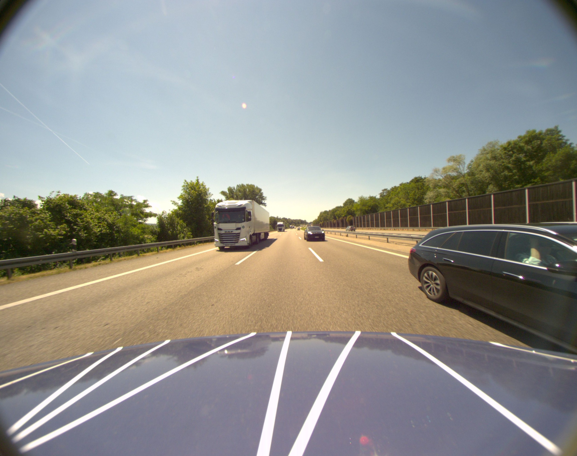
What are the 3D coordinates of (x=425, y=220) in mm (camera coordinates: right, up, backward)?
(28354, 1920, -42438)

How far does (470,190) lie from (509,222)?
82.8ft

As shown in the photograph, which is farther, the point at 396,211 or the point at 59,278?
the point at 396,211

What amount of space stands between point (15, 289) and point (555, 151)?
61357mm

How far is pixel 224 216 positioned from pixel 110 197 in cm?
1194

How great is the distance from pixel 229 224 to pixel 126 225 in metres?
8.41

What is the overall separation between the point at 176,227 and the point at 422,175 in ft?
278

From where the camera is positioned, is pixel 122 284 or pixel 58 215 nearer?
pixel 122 284

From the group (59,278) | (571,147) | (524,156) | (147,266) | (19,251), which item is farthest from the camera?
(524,156)

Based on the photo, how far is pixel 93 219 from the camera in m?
14.5

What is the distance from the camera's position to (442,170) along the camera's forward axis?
147 ft

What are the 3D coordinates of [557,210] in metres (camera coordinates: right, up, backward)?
(28.01, 2.10, -21.17)

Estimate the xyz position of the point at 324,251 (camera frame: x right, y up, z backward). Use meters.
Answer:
(2.18, -1.35, -12.63)

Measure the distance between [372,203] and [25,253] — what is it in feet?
261

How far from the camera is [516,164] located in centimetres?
3572

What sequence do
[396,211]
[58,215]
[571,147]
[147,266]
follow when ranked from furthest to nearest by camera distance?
[396,211], [571,147], [58,215], [147,266]

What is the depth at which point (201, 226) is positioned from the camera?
29.0 metres

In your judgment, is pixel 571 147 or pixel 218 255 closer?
pixel 218 255

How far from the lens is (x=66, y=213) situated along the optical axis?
1242 centimetres

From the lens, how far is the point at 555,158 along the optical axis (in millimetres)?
31470

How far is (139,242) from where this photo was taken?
1775cm

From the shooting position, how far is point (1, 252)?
10045mm

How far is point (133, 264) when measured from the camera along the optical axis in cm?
1047
